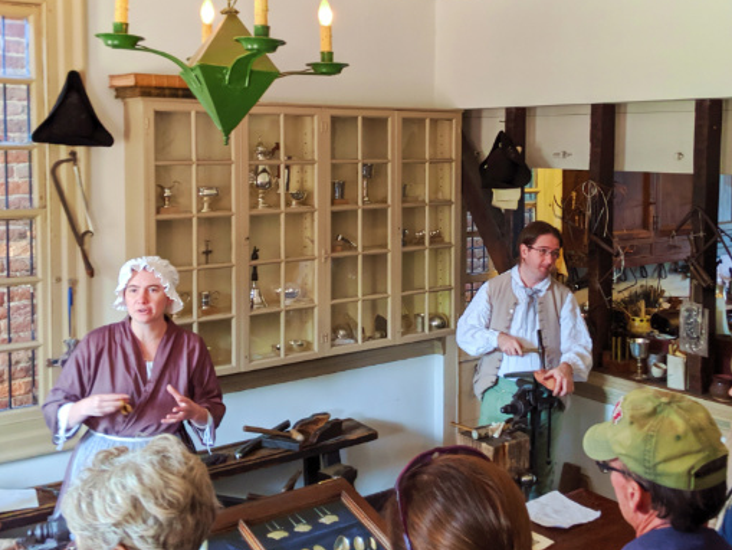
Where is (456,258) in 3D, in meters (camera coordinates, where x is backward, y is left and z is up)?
(-6.10, -0.60, 0.11)

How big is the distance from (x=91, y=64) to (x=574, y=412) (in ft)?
11.1

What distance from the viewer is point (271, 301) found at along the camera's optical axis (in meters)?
5.43

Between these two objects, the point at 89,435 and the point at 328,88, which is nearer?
the point at 89,435

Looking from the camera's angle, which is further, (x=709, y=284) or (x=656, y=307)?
(x=656, y=307)

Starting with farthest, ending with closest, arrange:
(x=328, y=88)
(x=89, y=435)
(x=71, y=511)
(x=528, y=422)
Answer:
(x=328, y=88)
(x=528, y=422)
(x=89, y=435)
(x=71, y=511)

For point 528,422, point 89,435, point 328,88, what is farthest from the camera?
point 328,88

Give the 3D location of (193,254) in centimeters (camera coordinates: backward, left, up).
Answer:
(-501, 92, 11)

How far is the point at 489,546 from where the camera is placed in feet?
5.22

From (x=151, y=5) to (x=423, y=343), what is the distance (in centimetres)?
271

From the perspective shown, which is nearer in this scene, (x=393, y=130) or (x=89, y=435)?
(x=89, y=435)

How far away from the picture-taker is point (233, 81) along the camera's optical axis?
2756 mm

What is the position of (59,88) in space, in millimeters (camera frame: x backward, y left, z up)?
(-4630, 1496, 911)

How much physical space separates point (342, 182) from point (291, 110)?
60 cm

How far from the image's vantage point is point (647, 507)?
1996 mm

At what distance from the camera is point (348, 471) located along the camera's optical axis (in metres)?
5.27

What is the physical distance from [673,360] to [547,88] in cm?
174

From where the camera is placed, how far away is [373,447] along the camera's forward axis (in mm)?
6042

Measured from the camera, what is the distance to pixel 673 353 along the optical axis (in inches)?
198

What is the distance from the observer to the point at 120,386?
3.77m

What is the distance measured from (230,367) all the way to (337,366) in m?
0.81

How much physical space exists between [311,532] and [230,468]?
200 cm

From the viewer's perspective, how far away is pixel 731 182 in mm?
6919
